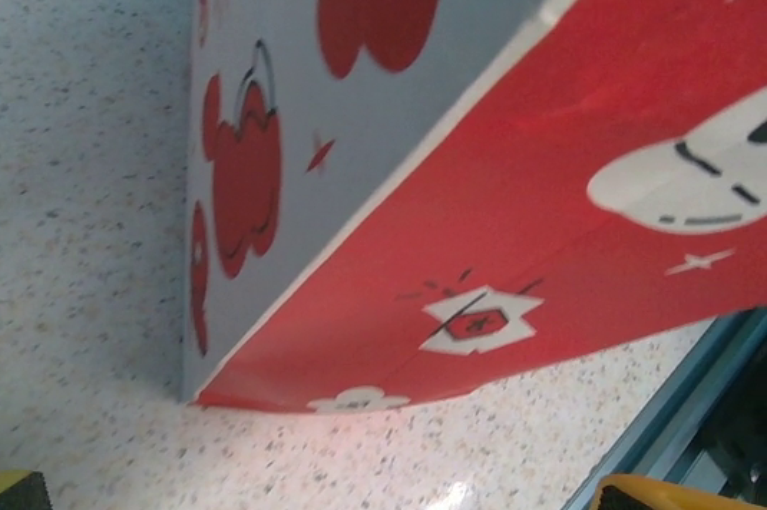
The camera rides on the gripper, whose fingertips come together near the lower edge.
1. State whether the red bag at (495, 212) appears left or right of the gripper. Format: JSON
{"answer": "right"}
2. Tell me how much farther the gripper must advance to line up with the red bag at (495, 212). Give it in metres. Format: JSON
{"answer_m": 0.018}
